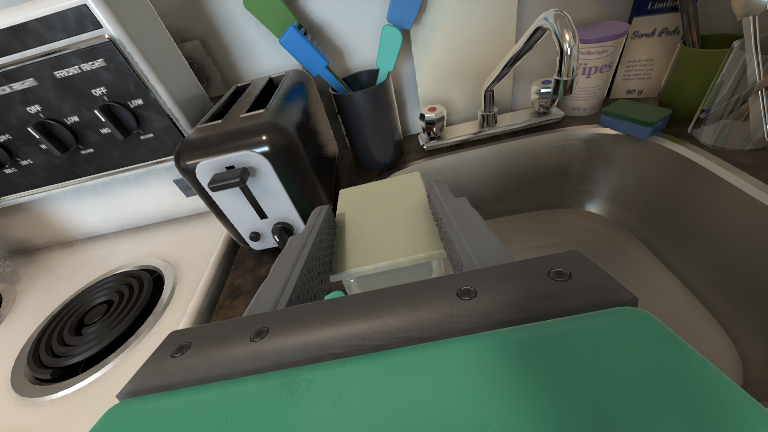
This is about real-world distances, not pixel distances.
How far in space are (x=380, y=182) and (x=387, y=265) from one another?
0.291ft

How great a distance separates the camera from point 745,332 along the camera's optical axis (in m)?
0.349

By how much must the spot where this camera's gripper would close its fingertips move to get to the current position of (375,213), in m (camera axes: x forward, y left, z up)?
(0.003, 0.004, -0.002)

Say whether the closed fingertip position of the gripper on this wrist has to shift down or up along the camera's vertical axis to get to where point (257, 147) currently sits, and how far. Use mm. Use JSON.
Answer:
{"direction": "up", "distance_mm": 69}

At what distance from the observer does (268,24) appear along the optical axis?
1.385 feet

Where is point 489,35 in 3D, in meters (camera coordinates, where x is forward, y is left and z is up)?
(0.475, -0.171, 0.292)

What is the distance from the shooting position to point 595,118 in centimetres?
49.7

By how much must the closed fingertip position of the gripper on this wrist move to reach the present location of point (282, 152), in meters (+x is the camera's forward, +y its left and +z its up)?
(0.132, 0.108, 0.065)

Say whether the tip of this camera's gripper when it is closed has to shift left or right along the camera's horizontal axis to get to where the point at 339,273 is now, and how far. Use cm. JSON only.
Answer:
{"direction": "left", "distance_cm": 2.1}

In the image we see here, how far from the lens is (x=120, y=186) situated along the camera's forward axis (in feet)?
1.548

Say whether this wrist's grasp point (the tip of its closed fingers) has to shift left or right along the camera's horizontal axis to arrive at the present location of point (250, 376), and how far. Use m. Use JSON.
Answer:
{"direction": "left", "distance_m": 0.026}

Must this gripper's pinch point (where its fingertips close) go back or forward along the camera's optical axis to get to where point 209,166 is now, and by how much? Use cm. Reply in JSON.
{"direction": "forward", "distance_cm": 13.0}

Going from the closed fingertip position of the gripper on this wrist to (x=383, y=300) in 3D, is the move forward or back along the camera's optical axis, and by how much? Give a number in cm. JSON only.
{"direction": "back", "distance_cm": 11.4}

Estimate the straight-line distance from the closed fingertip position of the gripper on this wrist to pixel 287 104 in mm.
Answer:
245

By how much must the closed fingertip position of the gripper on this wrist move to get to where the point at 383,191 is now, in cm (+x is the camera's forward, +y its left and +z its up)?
(2.4, -0.1, 1.4)

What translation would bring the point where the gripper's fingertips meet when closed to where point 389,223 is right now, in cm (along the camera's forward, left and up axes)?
(-1.0, -0.5, -0.8)

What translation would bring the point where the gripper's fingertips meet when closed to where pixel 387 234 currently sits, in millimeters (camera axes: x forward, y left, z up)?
(-18, -4, -14)

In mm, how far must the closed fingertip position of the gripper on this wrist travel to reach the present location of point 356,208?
22

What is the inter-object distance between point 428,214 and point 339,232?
5.5 cm

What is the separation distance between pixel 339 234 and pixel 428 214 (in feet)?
0.181
